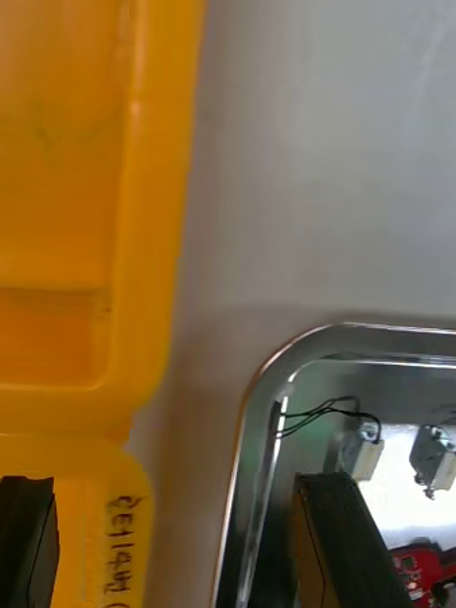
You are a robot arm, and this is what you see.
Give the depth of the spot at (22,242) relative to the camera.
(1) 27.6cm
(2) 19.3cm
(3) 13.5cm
2
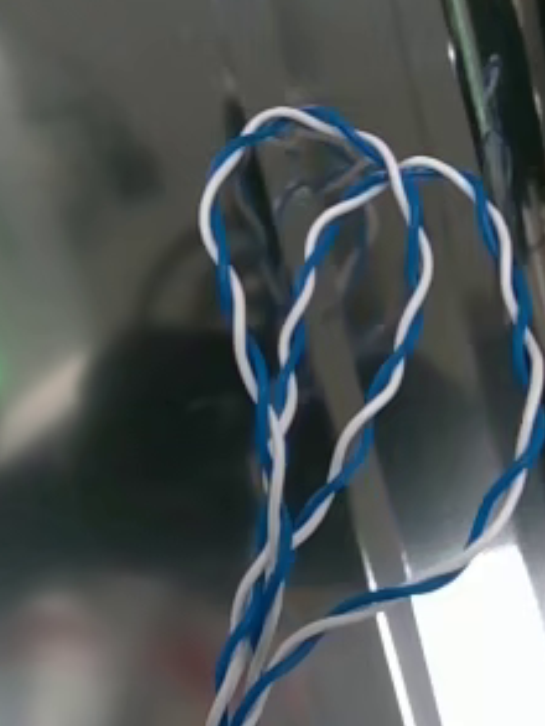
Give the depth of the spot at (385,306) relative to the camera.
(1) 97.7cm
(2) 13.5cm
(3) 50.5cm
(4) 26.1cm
2
